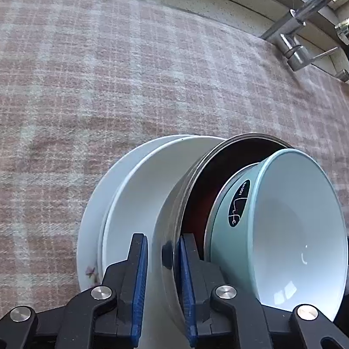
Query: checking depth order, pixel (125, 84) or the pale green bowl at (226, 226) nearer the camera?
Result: pale green bowl at (226, 226)
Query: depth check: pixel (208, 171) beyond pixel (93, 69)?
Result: No
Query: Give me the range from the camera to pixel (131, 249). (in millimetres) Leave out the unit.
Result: 108
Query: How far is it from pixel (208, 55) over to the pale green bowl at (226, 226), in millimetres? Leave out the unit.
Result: 261
